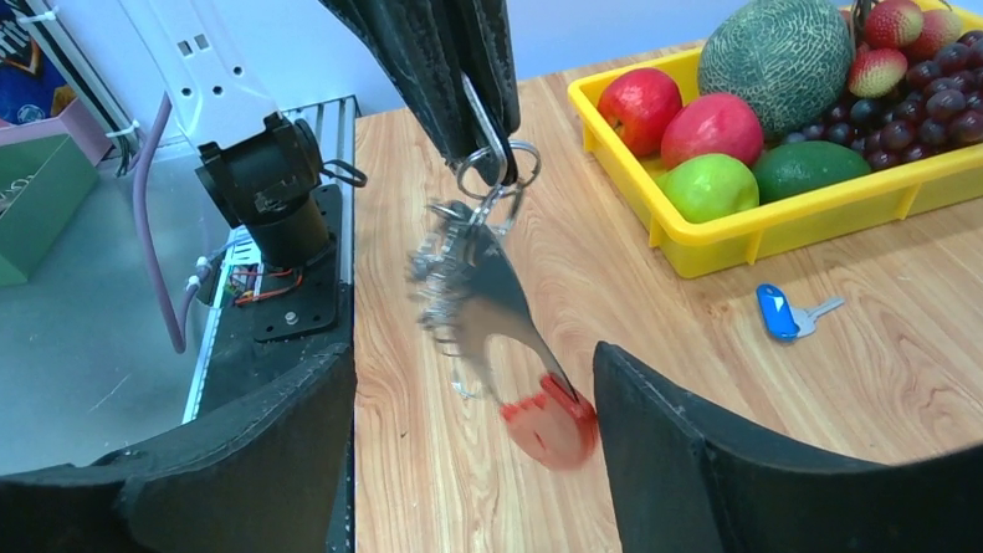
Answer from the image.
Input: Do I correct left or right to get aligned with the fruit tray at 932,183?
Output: right
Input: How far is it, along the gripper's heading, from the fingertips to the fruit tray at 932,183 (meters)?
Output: 0.230
